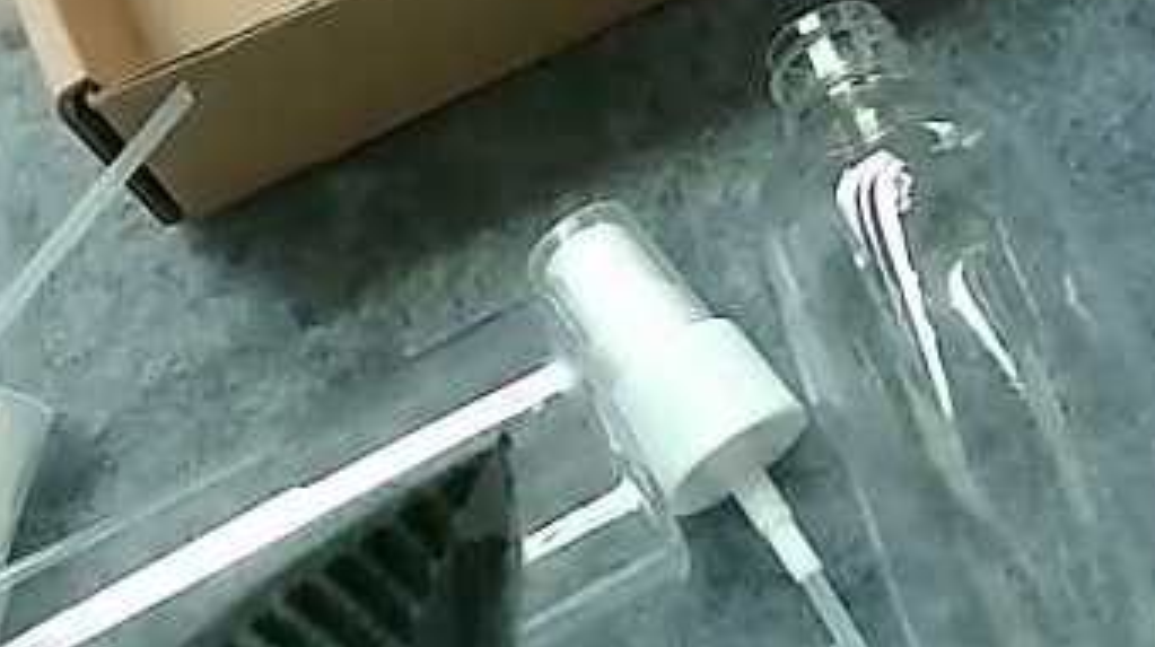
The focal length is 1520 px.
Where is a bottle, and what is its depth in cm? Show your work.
Position in the image: (967, 353)
Edge pixels: (852, 473), (1136, 361)
Apparent size = sqrt((1136 - 852)^2 + (473 - 361)^2) = 305 px
True size: about 4.2 cm
Distance from the camera = focal length * true size / apparent size = 1520 * 4.2 / 305 = 20.9 cm
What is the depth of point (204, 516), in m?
0.221
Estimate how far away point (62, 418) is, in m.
0.231
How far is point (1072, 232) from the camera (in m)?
0.218
